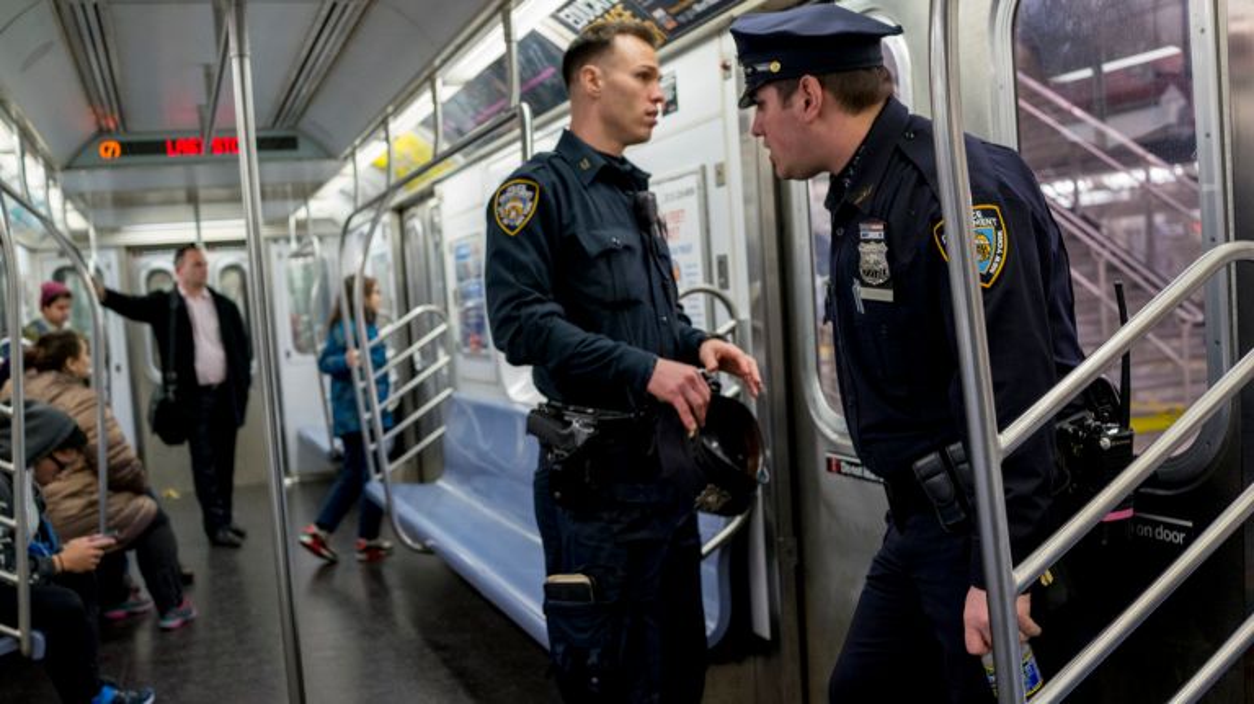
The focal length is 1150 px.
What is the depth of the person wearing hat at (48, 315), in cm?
648.4
